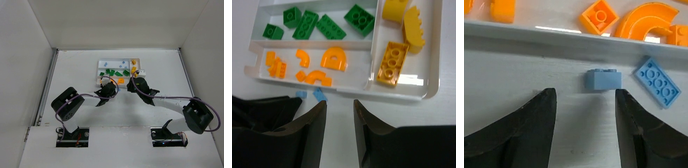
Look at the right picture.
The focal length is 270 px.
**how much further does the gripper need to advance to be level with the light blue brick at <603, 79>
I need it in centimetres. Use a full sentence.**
The light blue brick at <603, 79> lies ahead of the gripper tips, along the gripper axis, by 0.7cm.

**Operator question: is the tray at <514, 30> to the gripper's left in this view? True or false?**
true

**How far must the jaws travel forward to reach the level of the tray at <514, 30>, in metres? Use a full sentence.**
To be level with the tray at <514, 30>, the gripper must still advance 0.006m.

